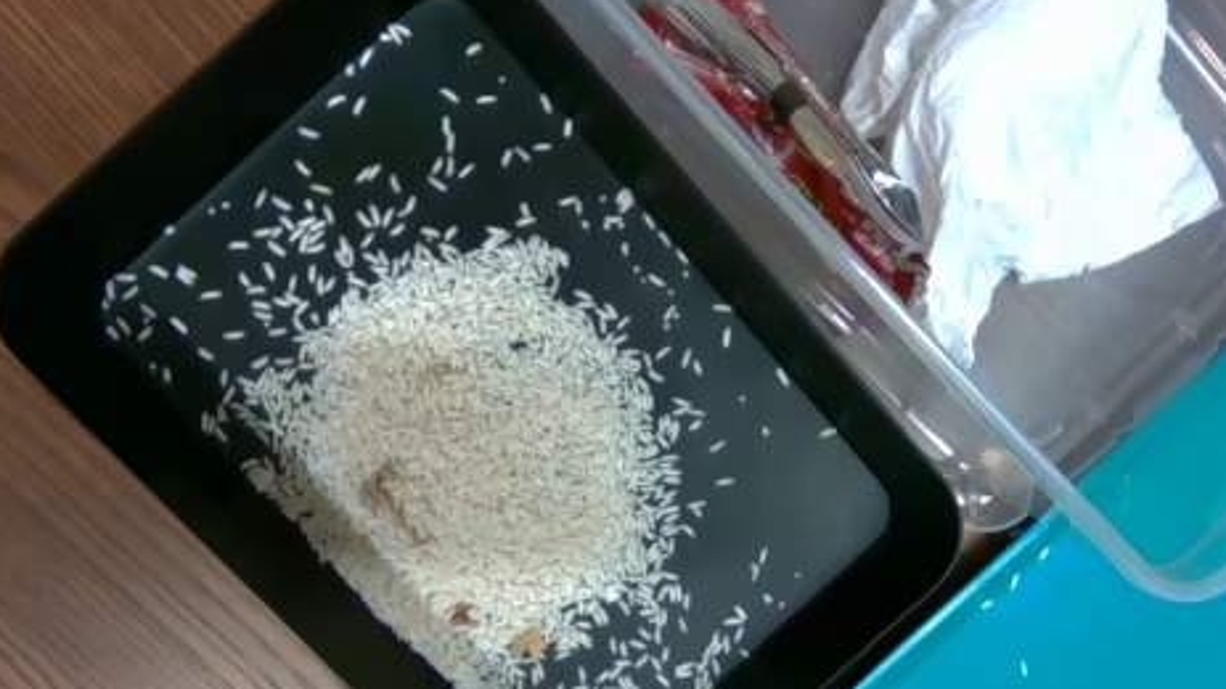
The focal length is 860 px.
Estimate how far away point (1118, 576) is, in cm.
33.2
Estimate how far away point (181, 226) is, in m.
0.290
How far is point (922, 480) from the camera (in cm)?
30.0
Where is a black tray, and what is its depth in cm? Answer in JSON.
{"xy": [152, 181], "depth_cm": 27.1}
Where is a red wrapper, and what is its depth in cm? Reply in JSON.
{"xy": [898, 268], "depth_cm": 27.5}
